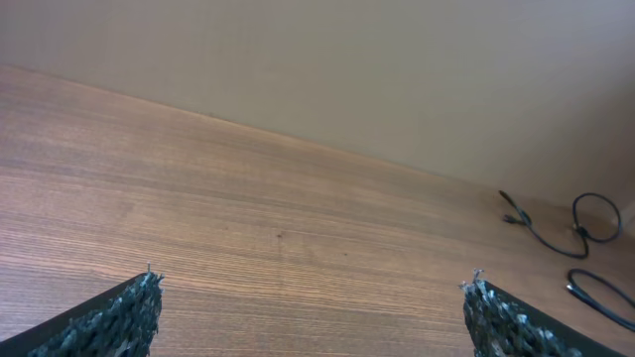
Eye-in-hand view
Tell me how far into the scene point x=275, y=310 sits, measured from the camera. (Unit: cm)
29.2 centimeters
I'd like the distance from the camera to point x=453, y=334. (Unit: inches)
13.4 inches
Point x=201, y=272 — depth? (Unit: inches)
11.8 inches
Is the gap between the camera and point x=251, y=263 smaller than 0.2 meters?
no
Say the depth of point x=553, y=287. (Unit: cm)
48.8 centimeters
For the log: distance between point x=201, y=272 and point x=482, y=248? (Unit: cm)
43.2 centimeters
